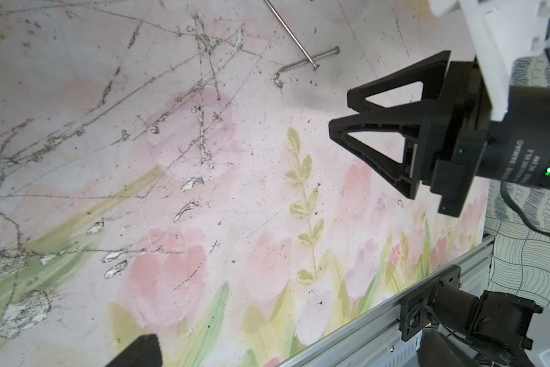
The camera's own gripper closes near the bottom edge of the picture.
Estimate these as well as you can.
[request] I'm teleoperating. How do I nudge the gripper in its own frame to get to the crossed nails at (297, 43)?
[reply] 0.8cm to the right; 8.7cm up; 21.4cm forward
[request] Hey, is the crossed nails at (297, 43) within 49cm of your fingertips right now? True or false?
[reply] True
